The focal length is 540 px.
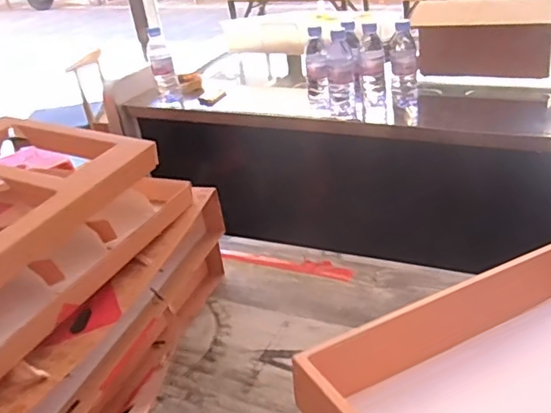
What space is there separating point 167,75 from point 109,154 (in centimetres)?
73.5

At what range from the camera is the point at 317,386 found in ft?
1.684

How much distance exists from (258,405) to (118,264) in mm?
229

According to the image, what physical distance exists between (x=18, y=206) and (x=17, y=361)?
7.36 inches

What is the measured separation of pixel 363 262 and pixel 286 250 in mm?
134

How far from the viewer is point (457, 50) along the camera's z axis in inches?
49.50

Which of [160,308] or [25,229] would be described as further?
[160,308]

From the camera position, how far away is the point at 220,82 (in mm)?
1521

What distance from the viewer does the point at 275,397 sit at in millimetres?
657

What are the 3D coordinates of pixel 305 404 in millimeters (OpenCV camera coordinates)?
(32, 190, 552)

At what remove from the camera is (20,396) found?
0.534m

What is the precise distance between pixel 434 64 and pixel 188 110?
0.626 metres

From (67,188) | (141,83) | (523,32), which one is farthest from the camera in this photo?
(141,83)

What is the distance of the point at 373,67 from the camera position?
1.147 m

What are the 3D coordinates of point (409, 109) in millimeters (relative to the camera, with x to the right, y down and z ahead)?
(294, -214, 1151)

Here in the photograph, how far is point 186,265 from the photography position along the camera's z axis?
2.584ft

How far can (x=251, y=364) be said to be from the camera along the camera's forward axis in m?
0.709

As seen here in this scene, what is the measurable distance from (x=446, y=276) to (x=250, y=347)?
0.298 meters

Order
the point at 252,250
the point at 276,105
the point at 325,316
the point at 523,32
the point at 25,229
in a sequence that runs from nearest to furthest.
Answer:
the point at 25,229
the point at 325,316
the point at 252,250
the point at 523,32
the point at 276,105

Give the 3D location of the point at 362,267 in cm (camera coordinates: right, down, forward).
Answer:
(13.7, 9.2, 84.0)

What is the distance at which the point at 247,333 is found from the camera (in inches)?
29.93

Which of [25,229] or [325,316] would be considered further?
[325,316]

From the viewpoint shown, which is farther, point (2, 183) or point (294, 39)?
point (294, 39)
